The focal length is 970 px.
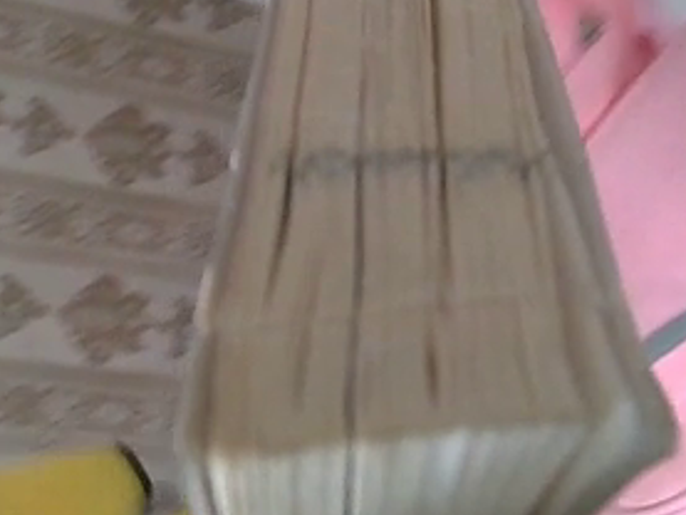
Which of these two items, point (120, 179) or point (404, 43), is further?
point (120, 179)

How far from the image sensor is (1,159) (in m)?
0.737

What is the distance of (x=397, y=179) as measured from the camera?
58mm

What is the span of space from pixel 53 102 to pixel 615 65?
0.519 metres

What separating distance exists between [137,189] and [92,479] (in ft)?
1.951

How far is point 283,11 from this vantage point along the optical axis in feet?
0.214

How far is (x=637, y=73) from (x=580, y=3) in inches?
1.99

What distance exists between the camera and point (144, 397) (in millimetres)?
757

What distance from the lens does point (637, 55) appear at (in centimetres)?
35.8

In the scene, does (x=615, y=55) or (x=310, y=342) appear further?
(x=615, y=55)

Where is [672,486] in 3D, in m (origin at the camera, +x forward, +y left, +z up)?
(0.309, -0.104, -0.072)

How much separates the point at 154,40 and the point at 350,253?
78.5 centimetres

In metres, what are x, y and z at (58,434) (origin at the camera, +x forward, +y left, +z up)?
(0.727, 0.211, -0.130)

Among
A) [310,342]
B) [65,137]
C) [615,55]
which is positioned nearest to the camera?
[310,342]

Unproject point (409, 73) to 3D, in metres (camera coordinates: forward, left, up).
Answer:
(0.062, -0.004, 0.012)

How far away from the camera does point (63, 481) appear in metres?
0.200

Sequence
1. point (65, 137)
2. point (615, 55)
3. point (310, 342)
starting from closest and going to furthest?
1. point (310, 342)
2. point (615, 55)
3. point (65, 137)

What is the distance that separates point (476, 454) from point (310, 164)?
0.065ft

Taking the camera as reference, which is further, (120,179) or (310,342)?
(120,179)

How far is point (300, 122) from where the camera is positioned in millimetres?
60

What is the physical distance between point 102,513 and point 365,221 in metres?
0.160

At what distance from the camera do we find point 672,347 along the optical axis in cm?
31.5

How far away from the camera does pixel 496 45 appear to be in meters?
0.063
